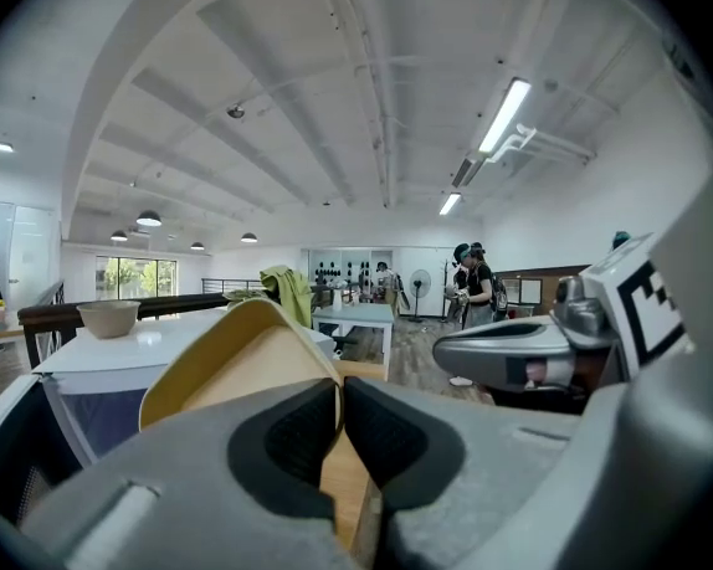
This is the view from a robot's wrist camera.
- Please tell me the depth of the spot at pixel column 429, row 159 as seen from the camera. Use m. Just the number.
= 3.22
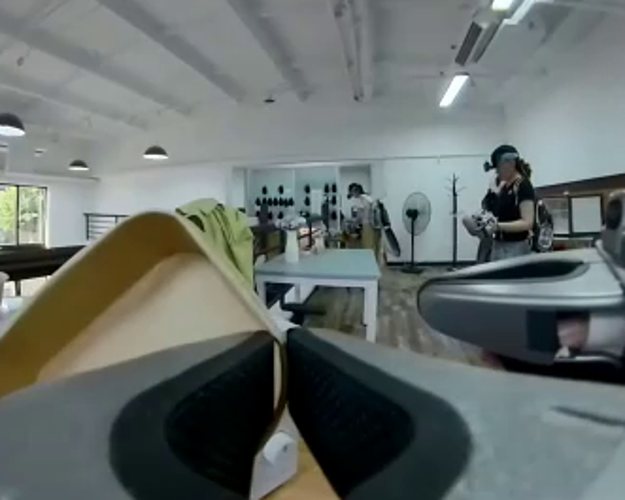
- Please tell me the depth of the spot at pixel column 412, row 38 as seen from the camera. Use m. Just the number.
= 3.20
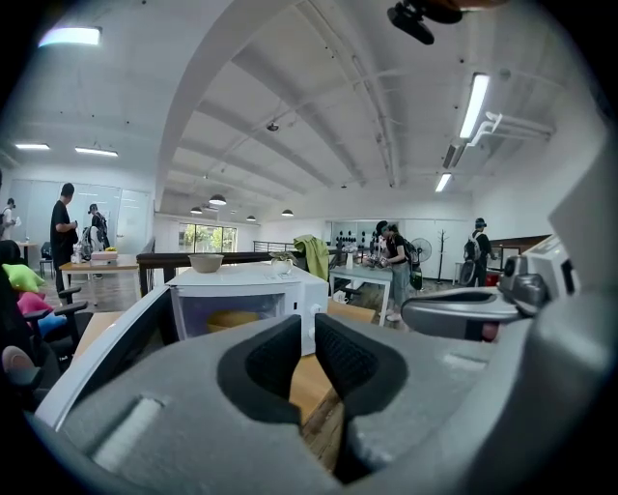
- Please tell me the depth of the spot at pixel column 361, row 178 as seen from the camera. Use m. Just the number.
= 4.77
